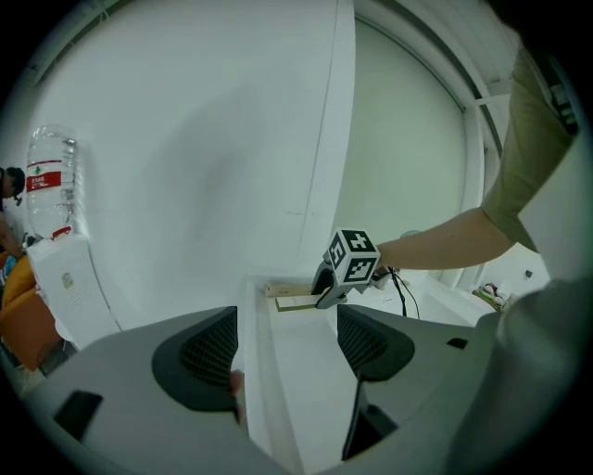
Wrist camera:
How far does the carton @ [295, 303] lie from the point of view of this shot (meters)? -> 0.296 m
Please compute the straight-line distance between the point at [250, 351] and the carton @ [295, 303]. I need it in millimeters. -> 133 mm
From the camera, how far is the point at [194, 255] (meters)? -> 0.383 m
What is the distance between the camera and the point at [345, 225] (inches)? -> 24.1 in
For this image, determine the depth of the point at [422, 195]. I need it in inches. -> 26.6 in
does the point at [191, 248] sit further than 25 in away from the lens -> no
